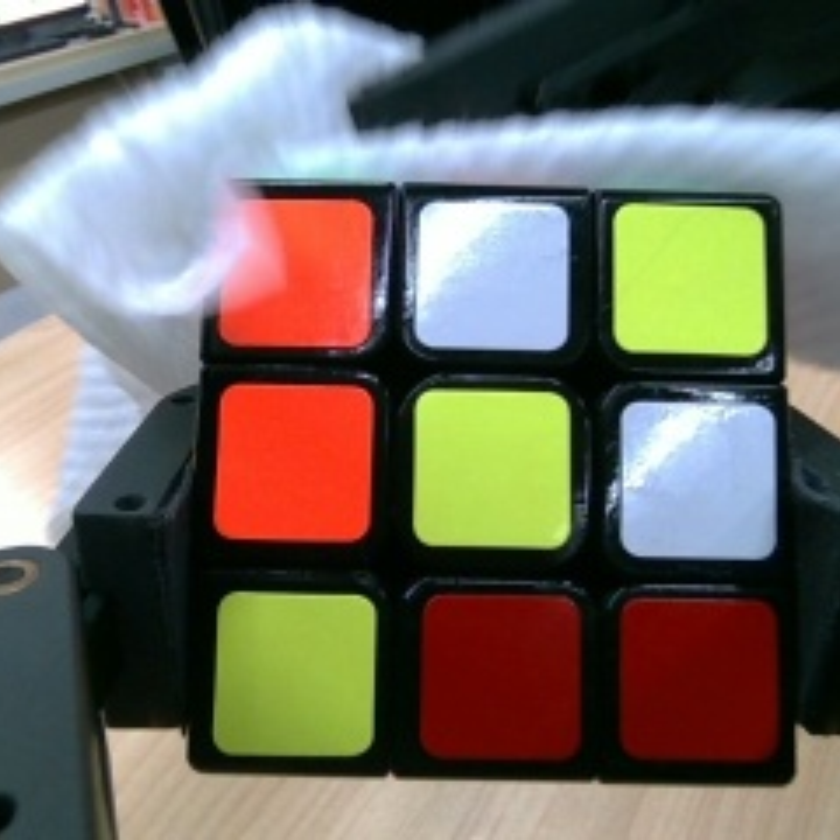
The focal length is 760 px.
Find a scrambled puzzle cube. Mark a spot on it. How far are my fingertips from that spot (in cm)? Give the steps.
Where the fingertips would meet: at (451, 433), depth ≈ 11.2 cm
Scrambled puzzle cube: at (491, 477), depth ≈ 7.8 cm
Ahead = object depth - fingertip depth = 7.8 - 11.2 = -3.4 cm
Right of the fingertips ≈ 0.1 cm
Down from the fingertips ≈ 0.4 cm
Total distance = √(ahead² + right² + down²) = √((-3.4)² + 0.1² + 0.4²) = 3.4 cm
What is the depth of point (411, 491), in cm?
7.8
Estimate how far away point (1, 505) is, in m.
0.350
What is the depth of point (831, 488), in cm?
7.5
